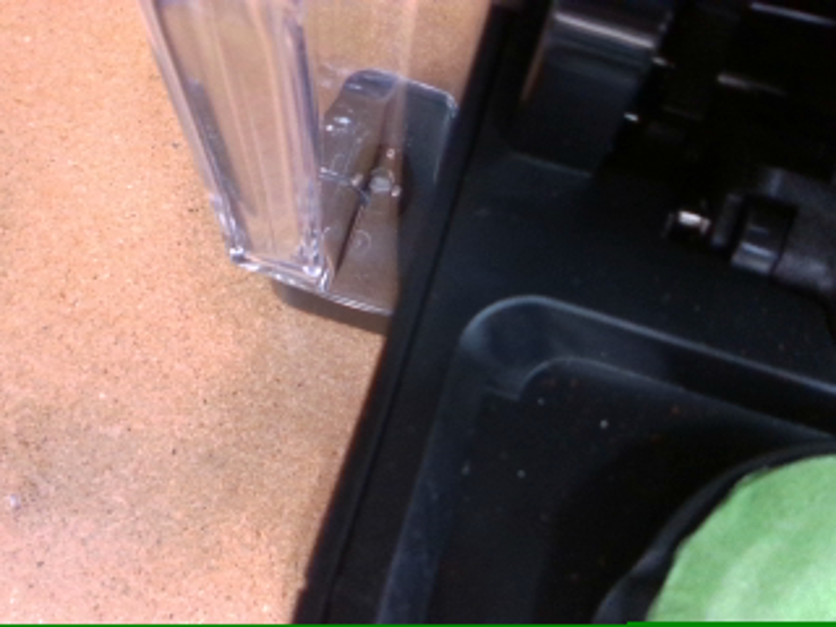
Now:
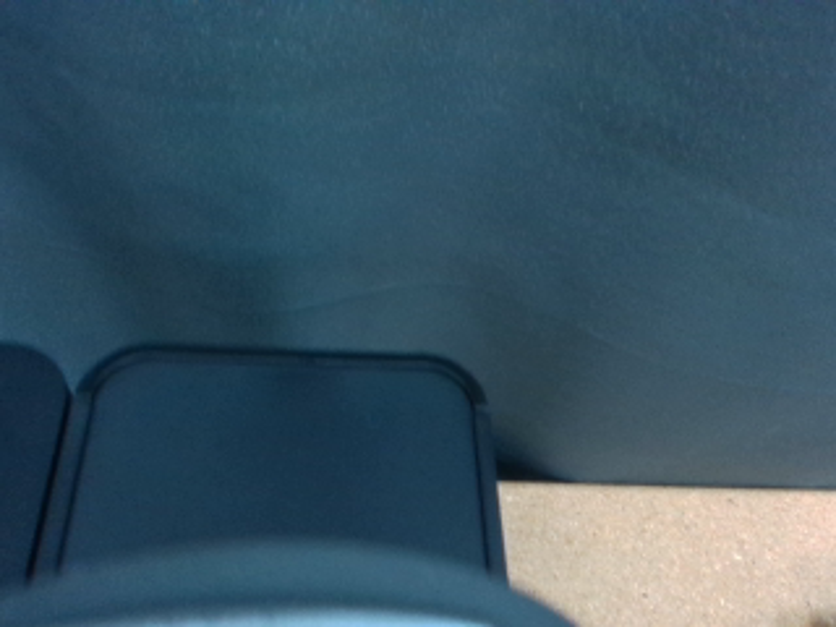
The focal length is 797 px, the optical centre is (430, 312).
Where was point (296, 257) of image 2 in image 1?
out of view
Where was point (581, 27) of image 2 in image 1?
out of view
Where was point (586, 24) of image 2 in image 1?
out of view
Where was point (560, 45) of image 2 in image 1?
out of view
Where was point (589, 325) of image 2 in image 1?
out of view
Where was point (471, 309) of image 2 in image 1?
out of view
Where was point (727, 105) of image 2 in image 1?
out of view
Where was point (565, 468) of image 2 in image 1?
out of view
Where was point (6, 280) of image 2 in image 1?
out of view
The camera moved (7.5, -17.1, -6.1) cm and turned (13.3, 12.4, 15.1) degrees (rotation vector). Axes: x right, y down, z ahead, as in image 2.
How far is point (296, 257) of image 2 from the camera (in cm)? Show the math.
In image 1: out of view, so can't triangulate
Estimated depth ≈ 36.3 cm
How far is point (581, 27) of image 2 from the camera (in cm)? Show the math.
In image 1: out of view, so can't triangulate
Estimated depth ≈ 27.1 cm
